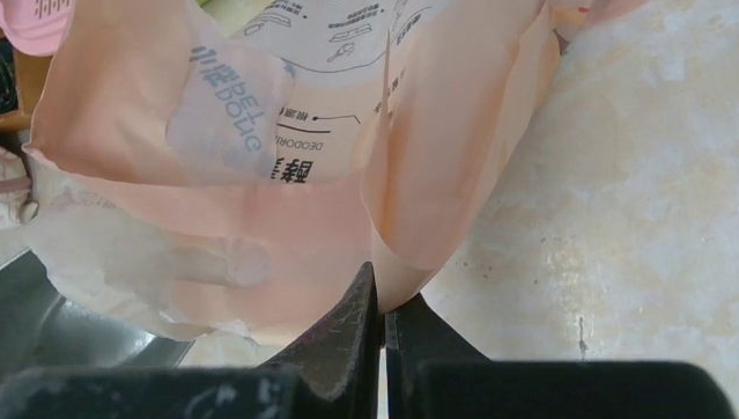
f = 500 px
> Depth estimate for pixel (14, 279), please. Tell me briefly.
219 millimetres from the camera.
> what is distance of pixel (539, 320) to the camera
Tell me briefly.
Roughly 322 millimetres from the viewpoint.
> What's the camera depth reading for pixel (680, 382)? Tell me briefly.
About 32 millimetres from the camera.
